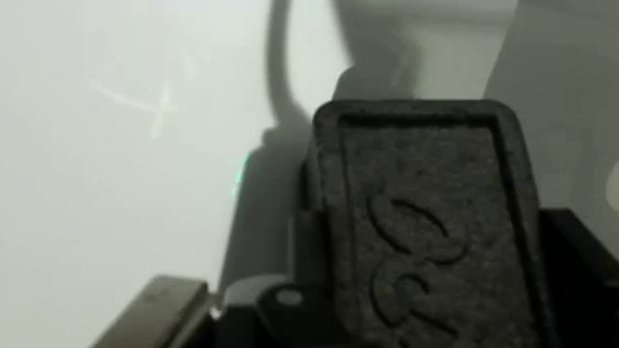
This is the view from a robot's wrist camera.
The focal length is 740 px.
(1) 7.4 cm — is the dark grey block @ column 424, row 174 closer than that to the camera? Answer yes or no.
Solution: No.
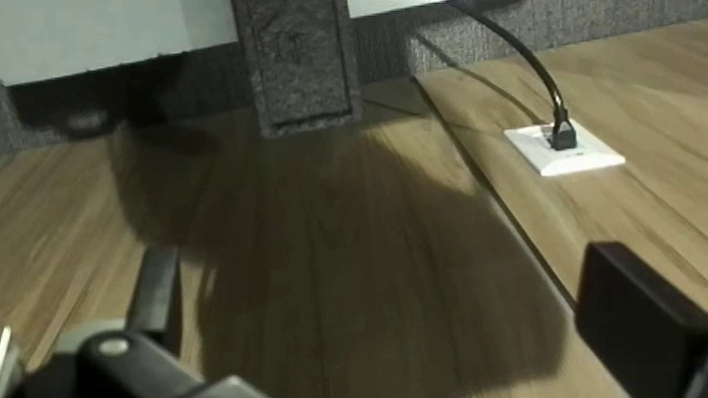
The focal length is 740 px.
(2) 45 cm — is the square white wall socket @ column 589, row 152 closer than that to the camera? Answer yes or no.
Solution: No.
